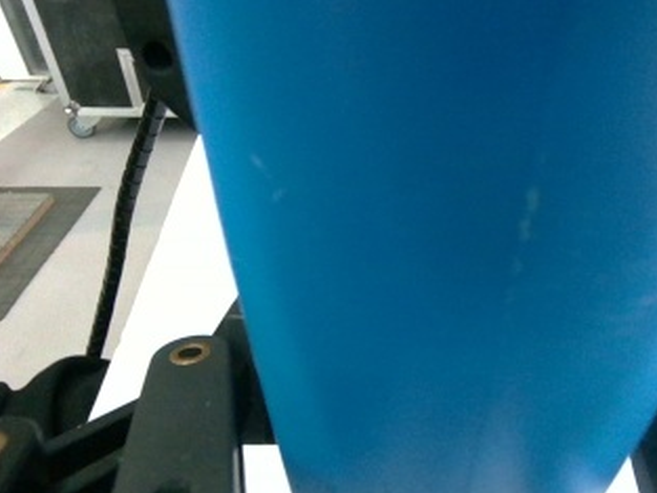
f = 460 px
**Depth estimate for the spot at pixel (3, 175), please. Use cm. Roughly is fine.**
About 173 cm.

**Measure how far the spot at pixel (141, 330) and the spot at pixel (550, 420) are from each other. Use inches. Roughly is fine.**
About 9 in.

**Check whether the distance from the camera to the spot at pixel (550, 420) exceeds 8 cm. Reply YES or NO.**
NO.

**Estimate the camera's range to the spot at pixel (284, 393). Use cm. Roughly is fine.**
About 6 cm.

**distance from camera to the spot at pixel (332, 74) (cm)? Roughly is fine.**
About 3 cm.

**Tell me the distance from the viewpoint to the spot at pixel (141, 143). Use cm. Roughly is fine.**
About 24 cm.

